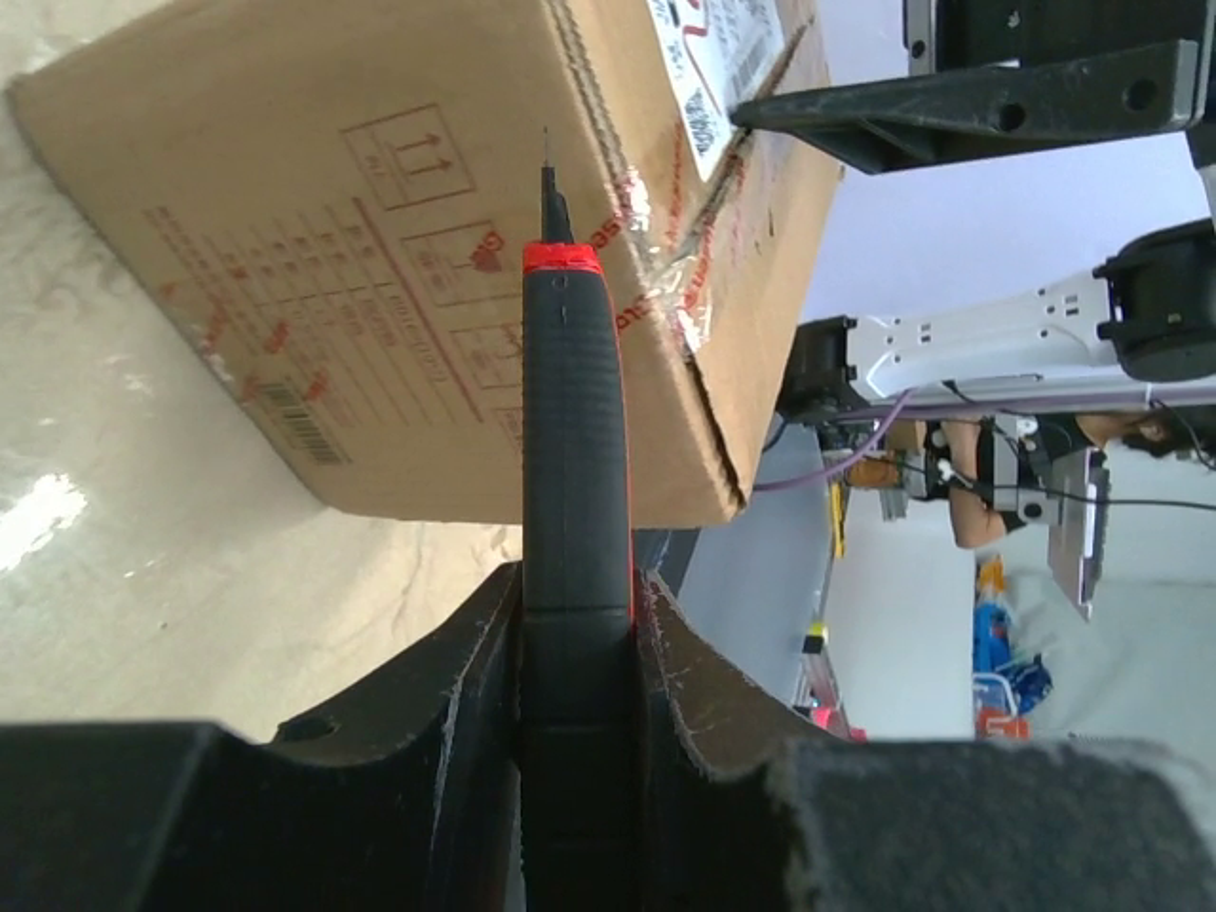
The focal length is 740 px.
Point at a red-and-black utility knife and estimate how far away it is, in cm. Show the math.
Pixel: (580, 702)
Edges: (525, 534), (629, 534)
Size in the image = 629 − 525 = 104 px
Actual size ≈ 1.6 cm
Depth = focal length × actual size ÷ size in the image = 740 × 1.6 ÷ 104 = 11.4 cm
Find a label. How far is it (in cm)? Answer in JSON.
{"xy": [719, 46], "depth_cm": 22.9}
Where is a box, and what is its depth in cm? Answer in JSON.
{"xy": [310, 171], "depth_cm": 19.4}
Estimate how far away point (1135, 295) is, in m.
0.507
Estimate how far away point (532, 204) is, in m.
0.180
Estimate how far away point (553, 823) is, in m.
0.103
